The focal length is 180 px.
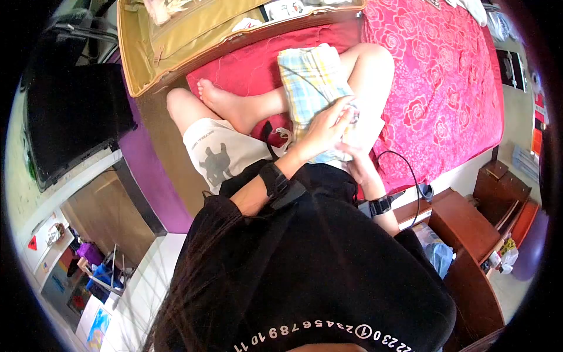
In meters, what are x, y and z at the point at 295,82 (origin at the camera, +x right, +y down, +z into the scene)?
(0.035, -0.183, 0.345)

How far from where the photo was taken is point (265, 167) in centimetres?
47.7

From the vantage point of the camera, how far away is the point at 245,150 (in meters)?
0.468

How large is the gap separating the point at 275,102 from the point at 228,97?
13.0 centimetres

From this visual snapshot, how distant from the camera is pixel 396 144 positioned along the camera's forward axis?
0.467 m

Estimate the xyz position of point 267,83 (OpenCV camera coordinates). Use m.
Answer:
(-0.033, -0.250, 0.477)

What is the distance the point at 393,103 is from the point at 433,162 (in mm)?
256

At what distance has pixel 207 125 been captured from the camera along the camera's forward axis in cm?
44.3

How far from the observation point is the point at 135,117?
0.868 meters

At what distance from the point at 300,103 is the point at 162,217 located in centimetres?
139.5

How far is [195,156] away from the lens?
1.535 ft

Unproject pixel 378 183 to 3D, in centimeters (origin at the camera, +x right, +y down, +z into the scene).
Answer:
(21.7, 2.9, 35.1)

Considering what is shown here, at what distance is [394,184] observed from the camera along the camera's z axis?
55.6cm

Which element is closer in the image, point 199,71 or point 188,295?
point 188,295

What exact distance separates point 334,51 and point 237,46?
0.279m

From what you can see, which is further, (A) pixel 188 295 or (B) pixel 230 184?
(B) pixel 230 184

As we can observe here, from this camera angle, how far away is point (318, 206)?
0.315 m

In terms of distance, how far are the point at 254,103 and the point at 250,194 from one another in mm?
258

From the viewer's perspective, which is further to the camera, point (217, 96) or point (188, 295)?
point (217, 96)

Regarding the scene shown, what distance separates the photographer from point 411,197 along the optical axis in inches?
41.91

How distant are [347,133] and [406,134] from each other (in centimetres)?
26.0
